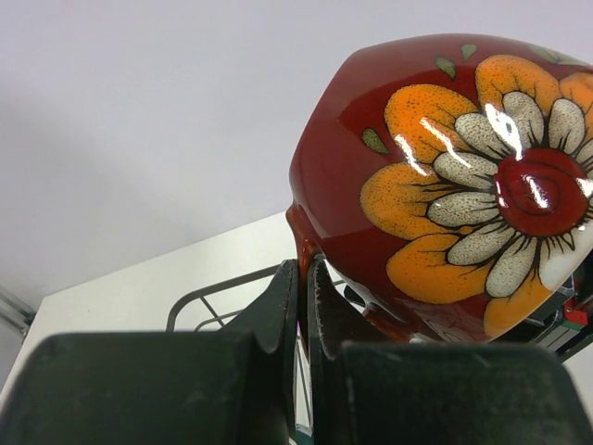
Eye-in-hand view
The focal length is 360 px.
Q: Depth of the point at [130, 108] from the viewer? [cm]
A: around 44.5 centimeters
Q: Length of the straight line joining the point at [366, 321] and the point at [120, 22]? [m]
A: around 0.443 meters
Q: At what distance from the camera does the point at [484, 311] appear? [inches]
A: around 4.2 inches
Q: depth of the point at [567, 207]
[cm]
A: around 9.8 centimeters
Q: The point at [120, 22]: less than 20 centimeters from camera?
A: nope
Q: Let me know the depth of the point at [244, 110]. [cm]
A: around 47.6 centimeters
